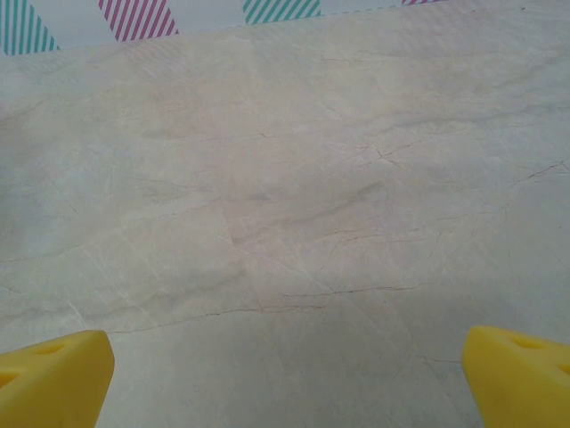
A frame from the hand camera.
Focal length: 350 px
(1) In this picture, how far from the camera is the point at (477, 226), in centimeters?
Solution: roughly 18.2 centimetres
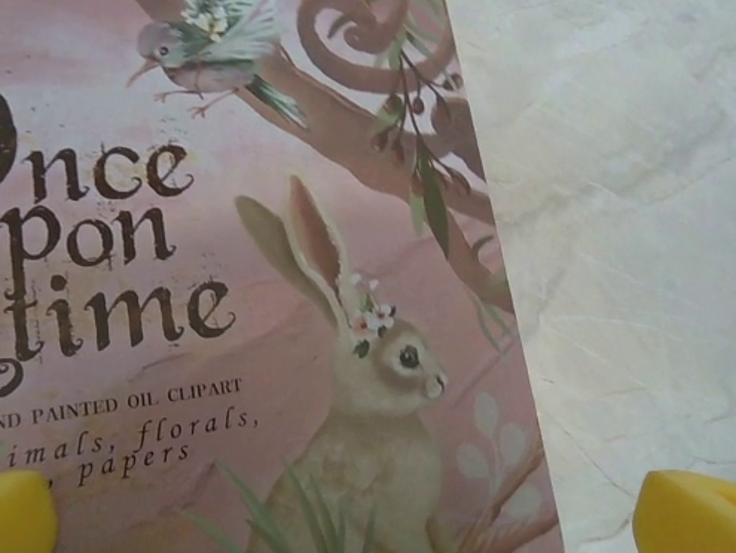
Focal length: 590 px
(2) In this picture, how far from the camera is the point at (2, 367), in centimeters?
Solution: roughly 9.4 centimetres
